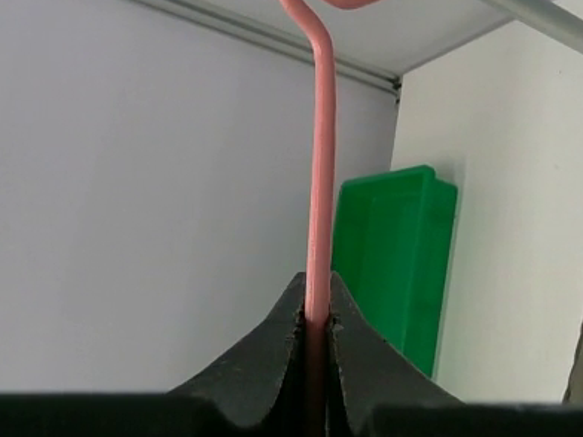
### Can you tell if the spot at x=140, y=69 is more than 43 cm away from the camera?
Yes

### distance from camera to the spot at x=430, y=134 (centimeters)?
Approximately 87.0 cm.

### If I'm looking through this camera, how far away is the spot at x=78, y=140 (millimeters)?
The camera is 840 mm from the spot at x=78, y=140.

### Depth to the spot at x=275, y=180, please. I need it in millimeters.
Somewhere near 954 mm.

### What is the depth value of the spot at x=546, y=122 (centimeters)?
Roughly 65.6 cm.

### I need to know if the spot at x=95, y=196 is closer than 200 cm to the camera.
Yes

